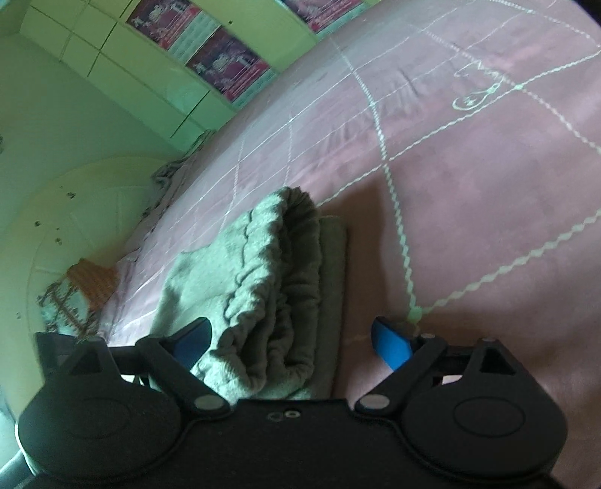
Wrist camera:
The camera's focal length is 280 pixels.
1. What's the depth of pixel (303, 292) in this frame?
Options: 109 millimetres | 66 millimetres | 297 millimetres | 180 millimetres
180 millimetres
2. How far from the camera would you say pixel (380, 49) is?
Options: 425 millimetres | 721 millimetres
425 millimetres
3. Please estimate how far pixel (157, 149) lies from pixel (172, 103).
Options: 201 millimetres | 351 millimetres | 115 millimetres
351 millimetres
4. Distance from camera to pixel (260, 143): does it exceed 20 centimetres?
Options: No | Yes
Yes
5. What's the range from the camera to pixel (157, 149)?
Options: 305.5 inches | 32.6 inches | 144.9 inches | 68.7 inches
68.7 inches
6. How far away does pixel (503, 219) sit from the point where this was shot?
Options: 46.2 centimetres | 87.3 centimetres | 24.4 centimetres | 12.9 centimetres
12.9 centimetres
